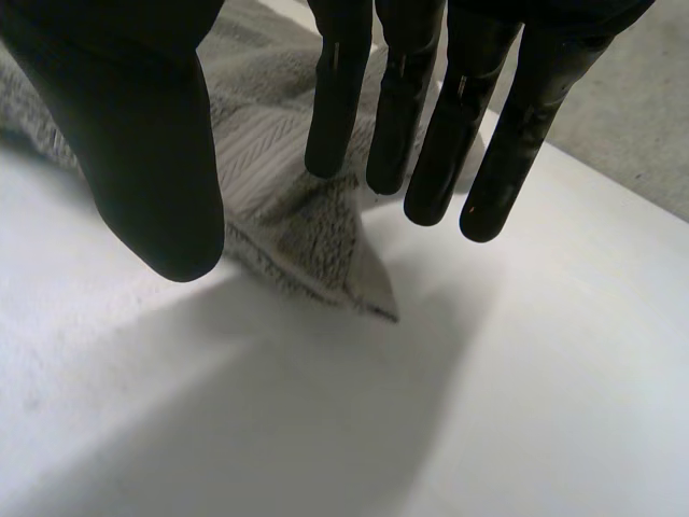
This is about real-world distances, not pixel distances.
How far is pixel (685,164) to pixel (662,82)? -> 4 inches
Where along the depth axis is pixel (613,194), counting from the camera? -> 18 inches
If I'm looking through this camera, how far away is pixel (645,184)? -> 20 inches
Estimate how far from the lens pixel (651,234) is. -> 17 inches
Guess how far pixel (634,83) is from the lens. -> 19 inches
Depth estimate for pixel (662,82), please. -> 18 inches
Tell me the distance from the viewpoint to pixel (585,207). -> 17 inches
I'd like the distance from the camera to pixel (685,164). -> 19 inches
